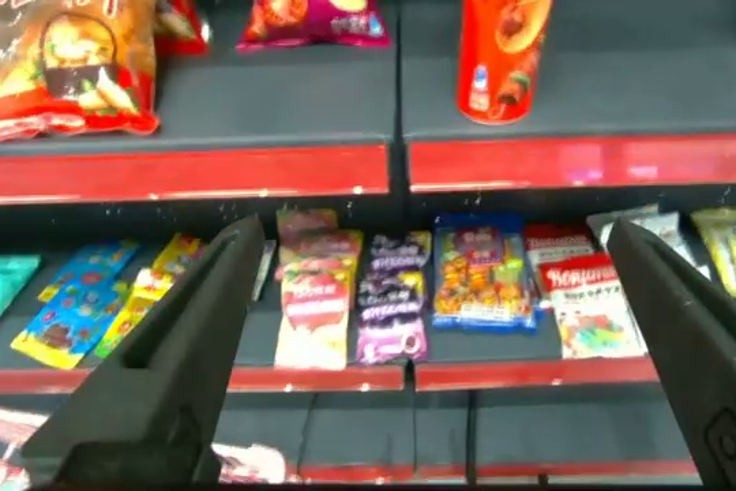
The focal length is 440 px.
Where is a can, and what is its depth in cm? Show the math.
Position in the image: (504, 25)
Edges: (459, 57), (538, 63)
Apparent span = √((538 − 459)² + (63 − 57)²) = 79 px
Actual span ≈ 6.2 cm
Distance from the camera = focal length × actual span / apparent span = 440 × 6.2 / 79 = 34.5 cm
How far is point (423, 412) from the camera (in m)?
1.04
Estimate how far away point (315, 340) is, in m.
0.69
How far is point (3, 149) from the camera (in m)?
0.38
